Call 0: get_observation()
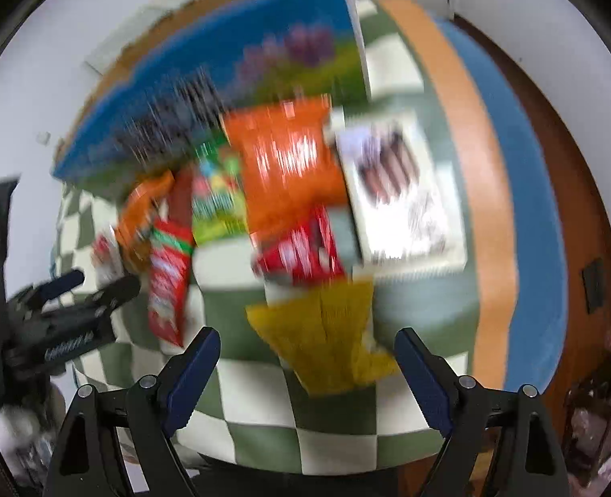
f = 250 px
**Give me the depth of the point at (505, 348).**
6 in

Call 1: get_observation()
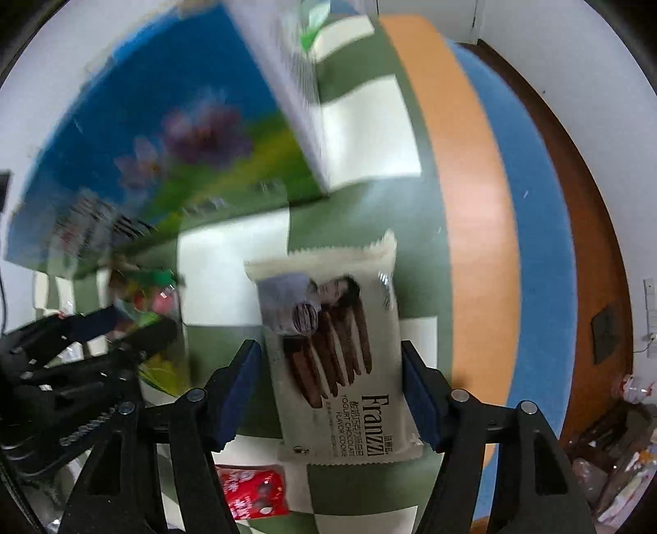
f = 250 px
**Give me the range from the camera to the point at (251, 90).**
3 in

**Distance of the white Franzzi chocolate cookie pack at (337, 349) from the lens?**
4 in

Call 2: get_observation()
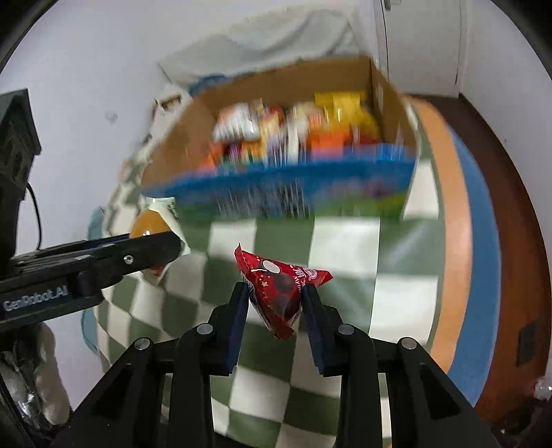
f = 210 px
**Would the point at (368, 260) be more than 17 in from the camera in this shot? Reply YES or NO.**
NO

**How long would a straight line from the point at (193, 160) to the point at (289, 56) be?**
54 in

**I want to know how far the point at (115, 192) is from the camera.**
19 in

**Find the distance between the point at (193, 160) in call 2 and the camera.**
14 in

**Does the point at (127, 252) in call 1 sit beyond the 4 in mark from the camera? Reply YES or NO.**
YES

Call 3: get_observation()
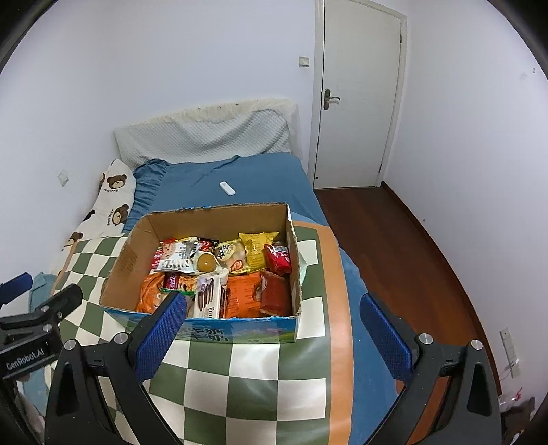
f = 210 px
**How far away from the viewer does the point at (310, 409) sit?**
9 in

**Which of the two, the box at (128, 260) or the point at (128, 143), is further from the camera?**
the point at (128, 143)

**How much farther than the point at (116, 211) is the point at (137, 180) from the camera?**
11 in

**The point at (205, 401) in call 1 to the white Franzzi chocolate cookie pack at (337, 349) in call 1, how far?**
2 in

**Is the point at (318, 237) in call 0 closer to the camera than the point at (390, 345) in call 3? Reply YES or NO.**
NO

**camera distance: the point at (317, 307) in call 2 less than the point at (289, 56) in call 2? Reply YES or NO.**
YES

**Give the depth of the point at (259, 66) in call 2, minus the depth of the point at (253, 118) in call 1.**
44 in

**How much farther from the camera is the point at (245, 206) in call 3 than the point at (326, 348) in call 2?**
14 in

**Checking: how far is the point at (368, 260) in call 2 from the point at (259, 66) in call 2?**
63 in

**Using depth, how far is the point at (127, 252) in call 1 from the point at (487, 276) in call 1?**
10 in

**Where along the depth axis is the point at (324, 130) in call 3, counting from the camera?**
64 in

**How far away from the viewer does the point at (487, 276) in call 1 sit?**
4 in

